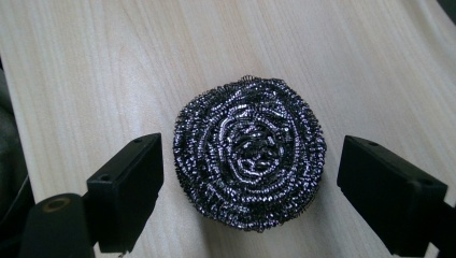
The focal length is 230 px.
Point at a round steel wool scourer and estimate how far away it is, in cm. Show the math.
Position in the image: (248, 148)
Opposite edges: (179, 182), (320, 128)
Size in the image = sqrt((320 - 179)^2 + (182 - 128)^2) = 151 px
True size: about 5.5 cm
Distance = focal length * true size / size in the image = 230 * 5.5 / 151 = 8.4 cm
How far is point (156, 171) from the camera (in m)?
0.086
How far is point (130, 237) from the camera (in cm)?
6.8
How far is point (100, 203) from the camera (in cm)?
6.1
